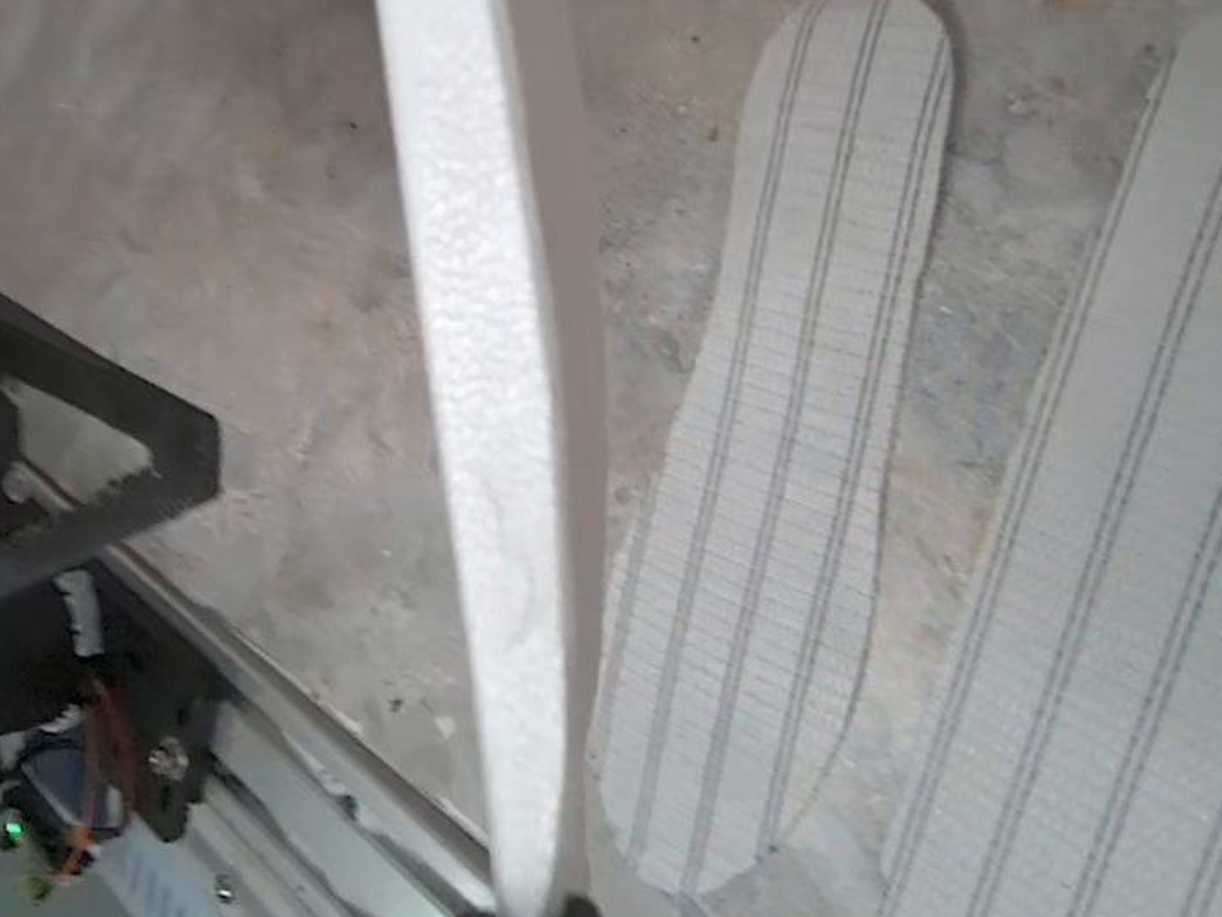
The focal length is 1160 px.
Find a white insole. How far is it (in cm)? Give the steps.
Location: (748, 582)
Endpoints: (674, 423), (890, 457)
Apparent span = sqrt((890 - 674)**2 + (457 - 423)**2) = 219 px
True span ~ 5.8 cm
Depth = focal length * true span / apparent span = 1160 * 5.8 / 219 = 30.7 cm
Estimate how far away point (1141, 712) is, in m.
0.24
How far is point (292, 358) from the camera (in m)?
0.43
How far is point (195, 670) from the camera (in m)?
0.45
